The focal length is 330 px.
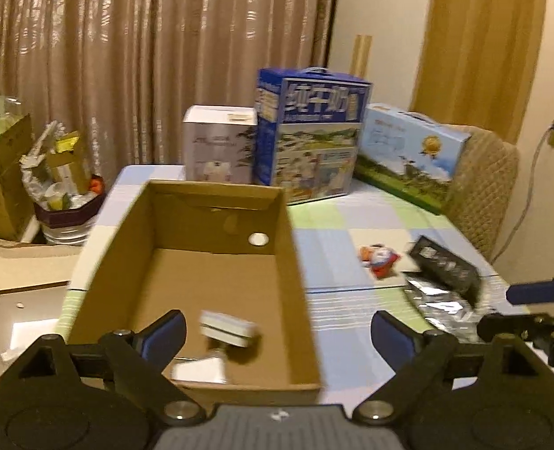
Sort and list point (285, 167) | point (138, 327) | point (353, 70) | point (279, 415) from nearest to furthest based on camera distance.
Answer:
point (279, 415), point (138, 327), point (285, 167), point (353, 70)

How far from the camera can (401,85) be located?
2.899 feet

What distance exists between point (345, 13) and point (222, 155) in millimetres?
1094

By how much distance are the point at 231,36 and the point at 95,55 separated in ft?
2.233

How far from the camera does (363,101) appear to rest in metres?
0.661

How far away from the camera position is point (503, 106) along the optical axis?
88.0 cm

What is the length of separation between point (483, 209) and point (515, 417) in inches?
46.19

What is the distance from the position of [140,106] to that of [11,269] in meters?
0.996

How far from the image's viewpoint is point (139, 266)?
448mm

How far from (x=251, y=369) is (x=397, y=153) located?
0.636 m

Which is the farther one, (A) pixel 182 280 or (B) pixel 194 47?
(B) pixel 194 47

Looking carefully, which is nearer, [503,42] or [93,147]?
[503,42]

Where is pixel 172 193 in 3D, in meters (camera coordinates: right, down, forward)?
(-0.159, -0.048, 0.488)

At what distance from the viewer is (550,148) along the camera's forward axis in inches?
31.95

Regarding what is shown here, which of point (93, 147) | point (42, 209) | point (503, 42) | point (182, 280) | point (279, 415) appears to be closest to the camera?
point (279, 415)

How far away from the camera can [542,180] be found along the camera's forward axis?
2.820 ft

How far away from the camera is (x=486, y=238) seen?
41.72 inches

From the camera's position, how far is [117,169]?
1.646 m

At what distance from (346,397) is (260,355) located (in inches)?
4.70

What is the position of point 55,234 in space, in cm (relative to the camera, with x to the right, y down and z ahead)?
(-81.3, 2.8, 102.3)

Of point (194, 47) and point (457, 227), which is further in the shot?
point (194, 47)

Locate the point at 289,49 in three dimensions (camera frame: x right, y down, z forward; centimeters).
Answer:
(5.7, -85.0, 144.1)

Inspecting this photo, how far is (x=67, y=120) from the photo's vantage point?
142.4 cm
